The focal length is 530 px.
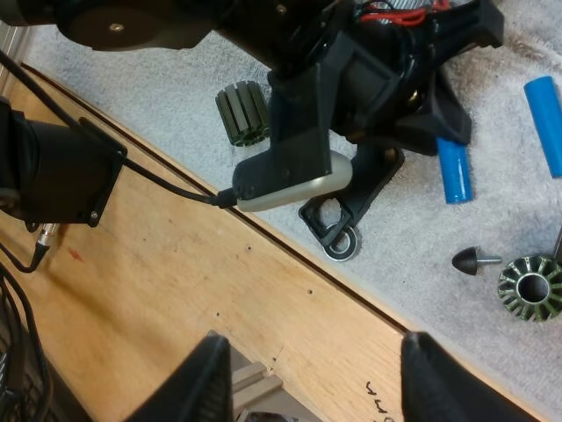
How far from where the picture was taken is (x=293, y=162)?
0.280m

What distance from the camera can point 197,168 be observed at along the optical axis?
1.646 ft

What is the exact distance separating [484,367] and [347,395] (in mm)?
108

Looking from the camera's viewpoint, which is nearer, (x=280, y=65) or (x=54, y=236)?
(x=280, y=65)

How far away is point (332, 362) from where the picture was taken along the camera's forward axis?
42.9 cm

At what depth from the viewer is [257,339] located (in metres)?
0.464

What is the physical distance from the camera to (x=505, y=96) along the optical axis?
0.369 metres

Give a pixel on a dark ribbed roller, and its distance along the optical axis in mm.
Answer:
(243, 113), 434 mm

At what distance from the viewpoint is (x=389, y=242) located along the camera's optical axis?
1.337 ft

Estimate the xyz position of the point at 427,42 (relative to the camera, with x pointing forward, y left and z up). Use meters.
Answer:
(0.291, -0.075, 0.096)

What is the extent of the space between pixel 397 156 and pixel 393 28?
120mm

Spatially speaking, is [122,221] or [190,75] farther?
[122,221]

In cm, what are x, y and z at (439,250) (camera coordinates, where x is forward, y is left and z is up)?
(38.9, -11.0, -2.2)

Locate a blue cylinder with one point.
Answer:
[456,171]

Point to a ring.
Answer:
(338, 238)

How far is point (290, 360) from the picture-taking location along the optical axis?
0.448 metres

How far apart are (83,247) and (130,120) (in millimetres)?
147

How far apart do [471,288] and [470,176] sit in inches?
3.12

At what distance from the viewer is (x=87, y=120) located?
22.67 inches

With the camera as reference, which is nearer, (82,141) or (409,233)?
(409,233)

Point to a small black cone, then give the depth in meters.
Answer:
(470, 260), 0.365 meters

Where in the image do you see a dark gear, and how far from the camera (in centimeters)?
(529,288), 32.6 centimeters
